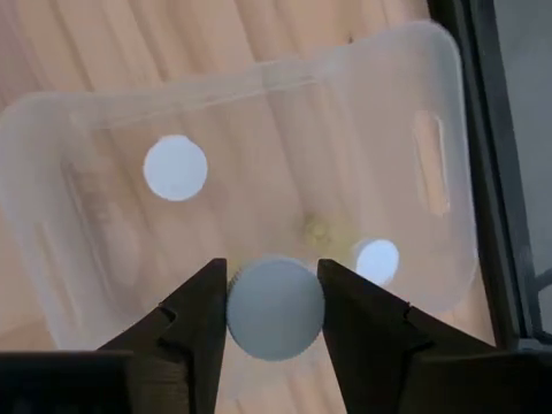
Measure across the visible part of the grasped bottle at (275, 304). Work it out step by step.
Real span ≈ 2.5 cm
Edge pixels: (275, 258), (275, 360)
Apparent span = 360 − 258 = 102 px
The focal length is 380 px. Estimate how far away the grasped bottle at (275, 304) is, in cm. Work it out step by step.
Distance = focal length × real span / apparent span = 380 × 2.5 / 102 = 9.3 cm
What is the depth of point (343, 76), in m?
0.241
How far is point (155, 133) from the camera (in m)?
0.214
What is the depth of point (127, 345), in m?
0.059
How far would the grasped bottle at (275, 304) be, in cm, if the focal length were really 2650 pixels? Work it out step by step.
Distance = focal length × real span / apparent span = 2650 × 2.5 / 102 = 65.0 cm
